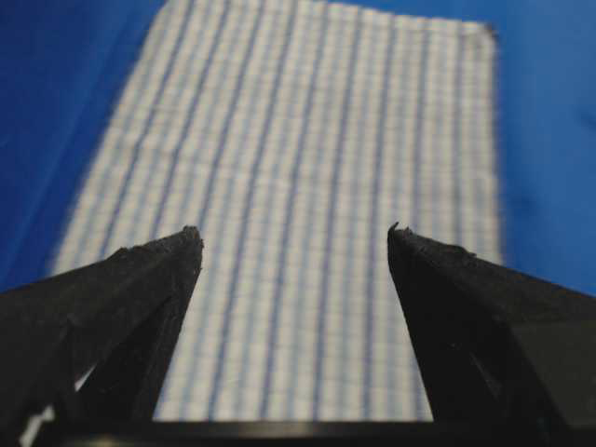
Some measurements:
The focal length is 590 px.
Measured from the camera, the spot at [499, 110] is 0.418 metres away.
Measured from the camera, the spot at [322, 223] is 0.361 metres away.
Measured from the camera, the spot at [312, 154] is 0.389 metres away.
Measured from the camera, the spot at [467, 101] is 0.421 metres away.
Measured from the camera, the spot at [74, 420] is 0.094 metres away.
Measured from the camera, the spot at [213, 285] is 0.335 metres away.
Taking depth into account, the spot at [312, 154] and the spot at [63, 82] are 0.180 metres apart.
The depth of the spot at [63, 82] is 0.409 metres.
